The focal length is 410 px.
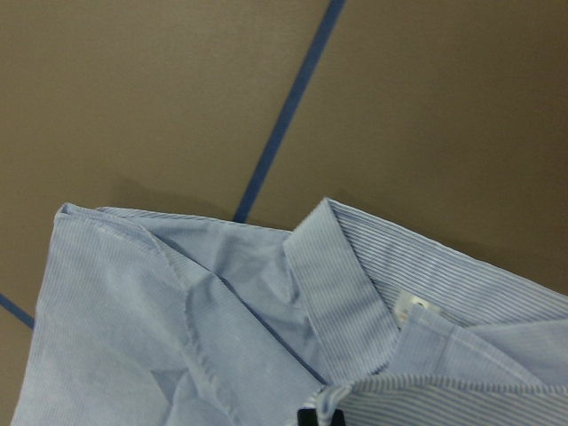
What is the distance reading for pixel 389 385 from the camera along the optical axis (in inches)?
6.99

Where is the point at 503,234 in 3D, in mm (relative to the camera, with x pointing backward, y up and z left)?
(-249, -14, -133)

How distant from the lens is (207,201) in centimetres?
30.8

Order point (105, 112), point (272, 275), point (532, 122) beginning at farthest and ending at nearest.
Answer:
point (105, 112) > point (272, 275) > point (532, 122)

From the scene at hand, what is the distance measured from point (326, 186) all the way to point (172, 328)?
160 millimetres

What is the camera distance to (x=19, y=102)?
1.205 feet

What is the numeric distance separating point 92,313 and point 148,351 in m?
0.06

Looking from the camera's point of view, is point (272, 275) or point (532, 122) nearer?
point (532, 122)

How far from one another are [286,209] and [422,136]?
4.03 inches

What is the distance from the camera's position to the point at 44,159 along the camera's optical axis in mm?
359

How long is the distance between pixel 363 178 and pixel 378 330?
0.10m

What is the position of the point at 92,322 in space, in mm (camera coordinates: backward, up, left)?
(-344, -93, 161)

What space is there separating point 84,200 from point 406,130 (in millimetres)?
262

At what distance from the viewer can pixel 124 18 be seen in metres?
0.33

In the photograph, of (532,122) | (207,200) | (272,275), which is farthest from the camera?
(207,200)

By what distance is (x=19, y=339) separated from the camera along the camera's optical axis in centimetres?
37.4

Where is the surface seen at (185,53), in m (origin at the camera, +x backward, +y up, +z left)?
(-0.312, 0.120, 0.076)

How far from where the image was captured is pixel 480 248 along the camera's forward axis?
9.97 inches

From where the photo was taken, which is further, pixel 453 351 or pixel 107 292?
pixel 107 292

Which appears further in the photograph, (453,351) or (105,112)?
(105,112)

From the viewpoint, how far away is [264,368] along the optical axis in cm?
28.2

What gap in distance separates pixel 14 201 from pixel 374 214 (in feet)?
1.05

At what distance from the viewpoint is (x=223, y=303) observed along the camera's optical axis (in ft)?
0.98
